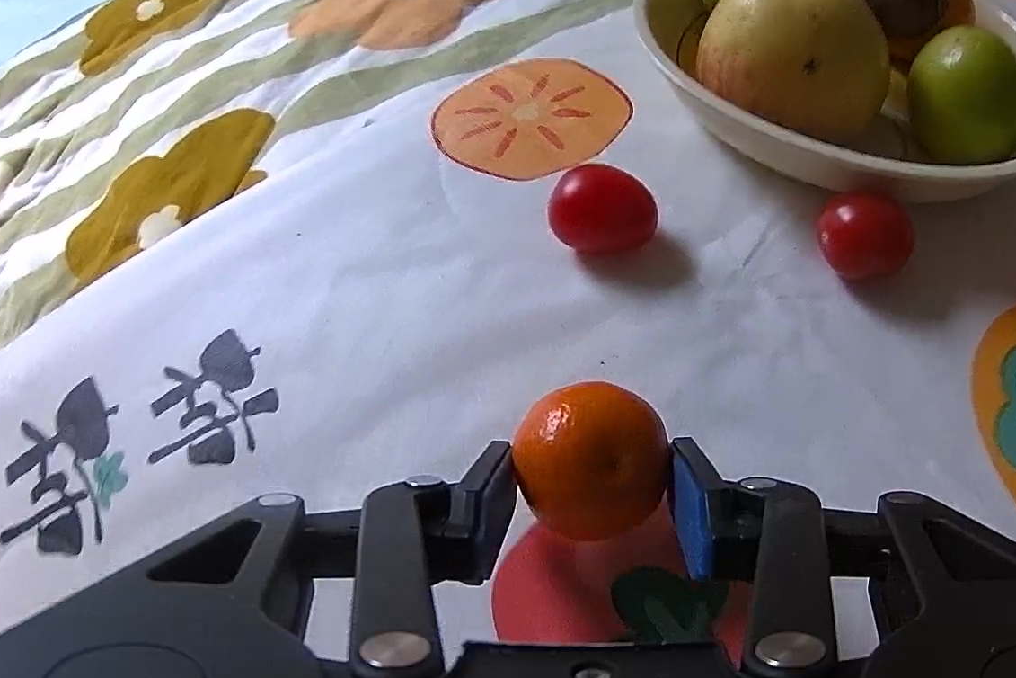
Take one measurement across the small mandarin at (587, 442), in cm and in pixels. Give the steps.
Real size ≈ 3.5 cm
Endpoints: (573, 384), (611, 538)
Size in pixels = sqrt((611 - 573)^2 + (538 - 384)^2) = 159 px
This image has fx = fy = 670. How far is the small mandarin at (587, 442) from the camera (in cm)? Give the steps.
Distance = focal length * real size / size in pixels = 670 * 3.5 / 159 = 14.7 cm
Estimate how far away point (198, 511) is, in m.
0.17
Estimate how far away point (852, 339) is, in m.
0.20
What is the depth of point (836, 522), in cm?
9.6
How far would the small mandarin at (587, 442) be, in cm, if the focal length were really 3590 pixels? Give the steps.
Distance = focal length * real size / size in pixels = 3590 * 3.5 / 159 = 79.0 cm
